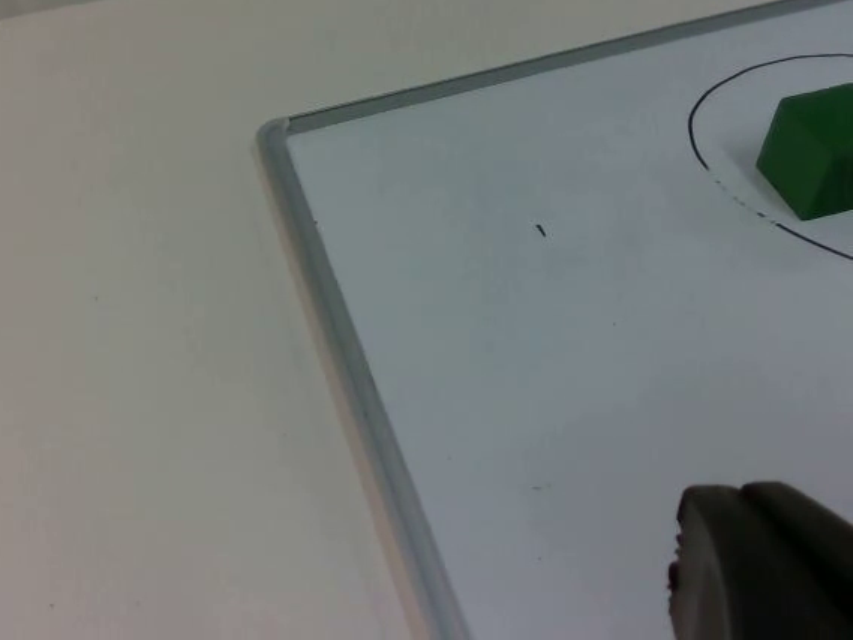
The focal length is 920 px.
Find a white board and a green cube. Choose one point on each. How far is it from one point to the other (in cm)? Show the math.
White board: at (598, 333), depth ≈ 47.0 cm
Green cube: at (804, 161), depth ≈ 49.9 cm
Gap in the image plane ≈ 14.8 cm
Depth gap = 49.9 - 47.0 = 2.9 cm
Straight-line distance = √(gap in the image plane² + depth gap²) = √(14.8² + 2.9²) = 15.1 cm
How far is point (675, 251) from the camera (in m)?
0.505
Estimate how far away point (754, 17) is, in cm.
64.4
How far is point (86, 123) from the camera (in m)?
0.608
